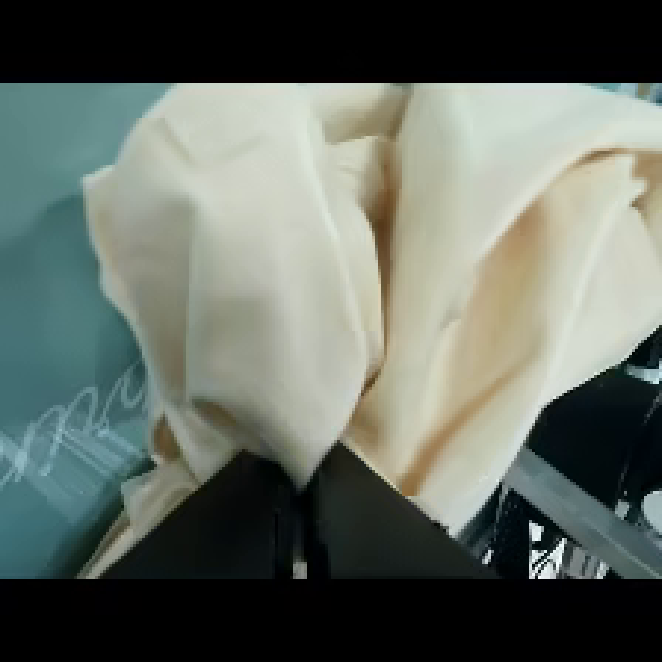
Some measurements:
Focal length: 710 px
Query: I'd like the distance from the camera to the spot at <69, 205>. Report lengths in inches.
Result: About 7.1 in.
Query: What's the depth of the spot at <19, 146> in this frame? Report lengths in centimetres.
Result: About 16.5 cm.
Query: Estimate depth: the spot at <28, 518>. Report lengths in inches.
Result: About 8.1 in.
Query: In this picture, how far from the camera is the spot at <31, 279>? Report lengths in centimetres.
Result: About 18.0 cm.
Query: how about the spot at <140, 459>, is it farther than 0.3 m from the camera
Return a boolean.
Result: False
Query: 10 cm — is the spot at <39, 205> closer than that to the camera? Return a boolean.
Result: False
